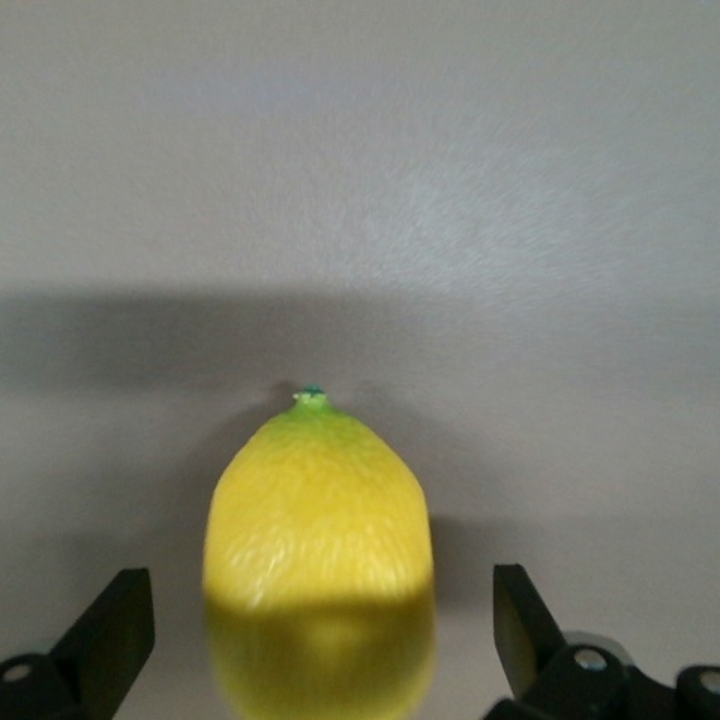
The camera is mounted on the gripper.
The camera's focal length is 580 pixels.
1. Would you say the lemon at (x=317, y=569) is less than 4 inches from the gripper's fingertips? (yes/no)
Yes.
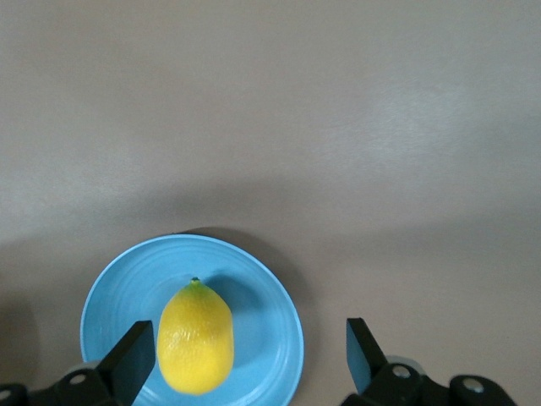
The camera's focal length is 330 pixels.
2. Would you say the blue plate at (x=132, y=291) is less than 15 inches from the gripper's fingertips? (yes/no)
Yes.
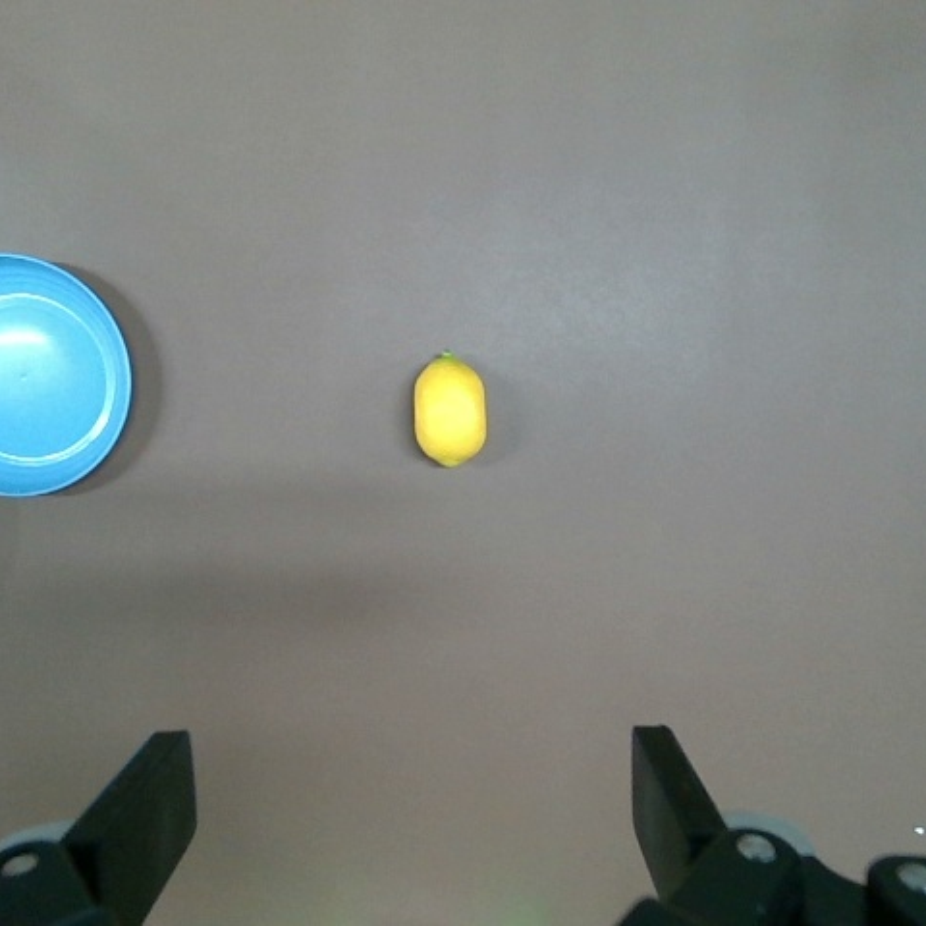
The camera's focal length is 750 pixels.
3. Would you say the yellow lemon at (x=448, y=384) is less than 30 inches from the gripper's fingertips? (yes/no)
Yes.
